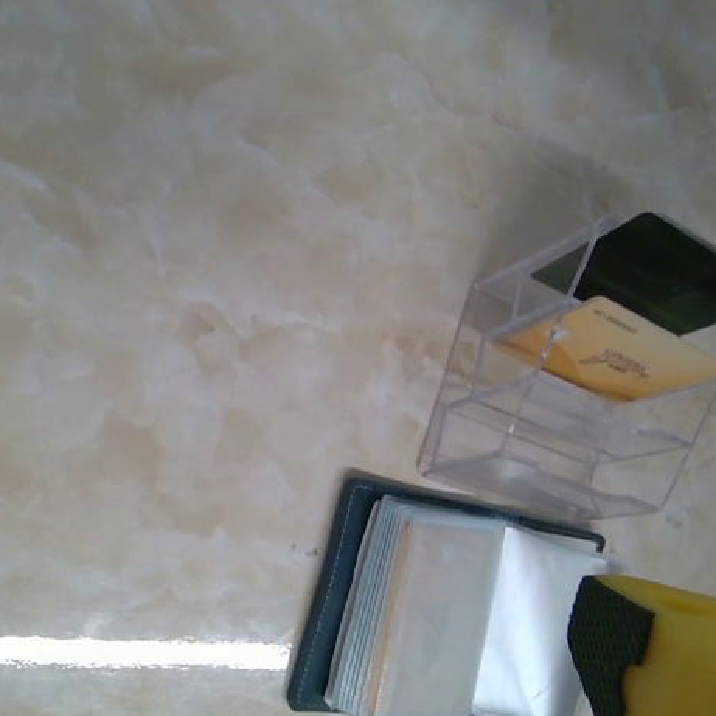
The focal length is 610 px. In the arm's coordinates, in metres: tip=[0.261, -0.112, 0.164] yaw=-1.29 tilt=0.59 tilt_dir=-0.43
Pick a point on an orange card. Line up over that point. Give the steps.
Orange card: pixel (628, 362)
Going straight down, the gripper lands at: (113, 459)
Offset right in the image ≈ 0.213 m
Offset up in the image ≈ 0.039 m
Image right, in the arm's axes = (cos(yaw), sin(yaw)) = (cos(-1.29), sin(-1.29)) = (0.277, -0.961)
Image up, in the arm's axes = (-sin(yaw), cos(yaw)) = (0.961, 0.277)
Move = offset right × image right + offset up × image up = 0.213 × (0.277, -0.961) + 0.039 × (0.961, 0.277) = (0.096, -0.194) m
Goal = tip + move = (0.261, -0.112) + (0.096, -0.194) = (0.357, -0.306) m
Distance to move = √(0.096² + (-0.194)²) = 0.216 m
Lined up before the move (within 0.02 m)? 0.216 ≥ 0.02, so no
